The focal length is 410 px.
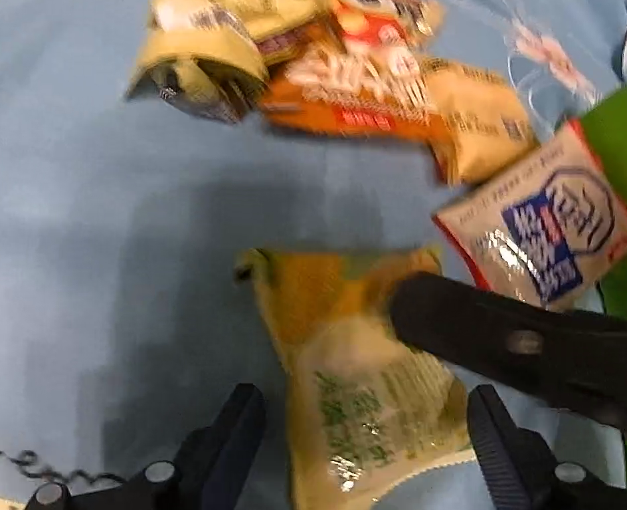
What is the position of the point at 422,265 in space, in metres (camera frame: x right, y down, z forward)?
(0.035, 0.003, 0.129)

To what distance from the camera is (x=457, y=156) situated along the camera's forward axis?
165 millimetres

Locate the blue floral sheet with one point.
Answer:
(5,187)

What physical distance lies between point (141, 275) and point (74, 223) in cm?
3.1

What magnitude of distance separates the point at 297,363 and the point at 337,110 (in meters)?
0.092

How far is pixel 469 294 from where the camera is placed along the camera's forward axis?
8.6cm

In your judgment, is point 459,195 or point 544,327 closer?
point 544,327

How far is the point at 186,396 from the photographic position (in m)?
0.113

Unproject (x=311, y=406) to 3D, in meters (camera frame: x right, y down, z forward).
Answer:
(-0.001, 0.040, 0.103)

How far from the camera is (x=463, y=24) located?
26.7cm

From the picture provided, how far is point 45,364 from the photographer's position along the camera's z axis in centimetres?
10.1

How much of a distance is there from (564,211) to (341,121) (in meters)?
0.104

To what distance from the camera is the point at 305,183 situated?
0.158m

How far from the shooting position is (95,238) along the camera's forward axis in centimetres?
12.1

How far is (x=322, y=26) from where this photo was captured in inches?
5.37

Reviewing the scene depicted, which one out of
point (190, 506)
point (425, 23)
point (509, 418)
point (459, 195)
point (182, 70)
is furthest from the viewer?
point (425, 23)

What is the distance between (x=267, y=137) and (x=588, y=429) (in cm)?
20.9

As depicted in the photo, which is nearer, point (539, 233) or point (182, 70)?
point (182, 70)
